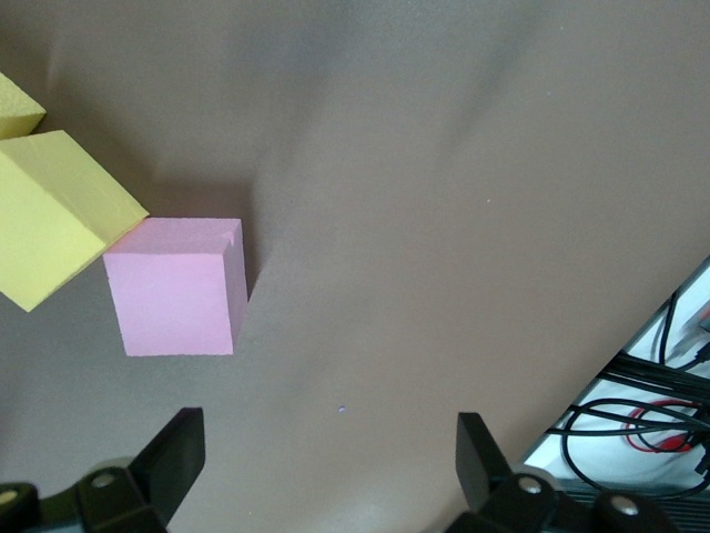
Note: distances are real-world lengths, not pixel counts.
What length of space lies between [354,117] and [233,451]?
0.907 feet

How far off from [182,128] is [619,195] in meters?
0.287

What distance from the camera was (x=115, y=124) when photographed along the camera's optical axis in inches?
9.62

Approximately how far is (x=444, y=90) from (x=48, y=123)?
8.97 inches

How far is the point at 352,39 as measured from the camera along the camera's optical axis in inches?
9.41

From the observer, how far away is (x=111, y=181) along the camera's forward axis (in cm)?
25.2

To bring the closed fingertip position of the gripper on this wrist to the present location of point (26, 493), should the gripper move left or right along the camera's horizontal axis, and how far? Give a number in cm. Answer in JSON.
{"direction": "left", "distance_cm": 6.5}

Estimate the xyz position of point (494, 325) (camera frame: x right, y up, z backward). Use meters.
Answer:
(0.103, -0.041, -0.326)

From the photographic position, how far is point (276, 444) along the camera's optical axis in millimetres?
352

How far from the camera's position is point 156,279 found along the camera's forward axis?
221 mm

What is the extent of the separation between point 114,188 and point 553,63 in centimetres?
26.9

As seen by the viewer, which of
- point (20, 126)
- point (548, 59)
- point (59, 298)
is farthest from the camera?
point (59, 298)

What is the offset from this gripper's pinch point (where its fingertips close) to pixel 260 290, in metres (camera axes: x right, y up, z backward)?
(-0.057, 0.049, -0.131)

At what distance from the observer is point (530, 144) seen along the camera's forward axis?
0.895 feet

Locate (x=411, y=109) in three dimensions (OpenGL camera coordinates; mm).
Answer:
(31, 97, -257)

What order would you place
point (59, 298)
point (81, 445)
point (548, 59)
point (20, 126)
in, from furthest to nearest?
point (81, 445) → point (59, 298) → point (548, 59) → point (20, 126)

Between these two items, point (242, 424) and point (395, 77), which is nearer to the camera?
point (395, 77)

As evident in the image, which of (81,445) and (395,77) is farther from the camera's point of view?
(81,445)

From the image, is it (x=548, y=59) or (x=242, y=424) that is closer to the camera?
(x=548, y=59)

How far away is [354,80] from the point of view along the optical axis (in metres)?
0.248

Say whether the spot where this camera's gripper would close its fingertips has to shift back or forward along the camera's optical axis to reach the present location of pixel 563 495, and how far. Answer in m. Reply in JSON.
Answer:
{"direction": "back", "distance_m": 0.058}

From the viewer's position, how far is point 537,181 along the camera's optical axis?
0.929ft

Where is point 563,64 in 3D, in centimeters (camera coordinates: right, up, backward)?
(12.2, 12.3, -25.5)

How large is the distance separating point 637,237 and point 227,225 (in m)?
0.284

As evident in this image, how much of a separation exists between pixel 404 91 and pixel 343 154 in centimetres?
5.1

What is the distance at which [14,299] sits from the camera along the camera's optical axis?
218 millimetres

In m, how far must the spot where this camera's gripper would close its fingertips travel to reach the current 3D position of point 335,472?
0.236
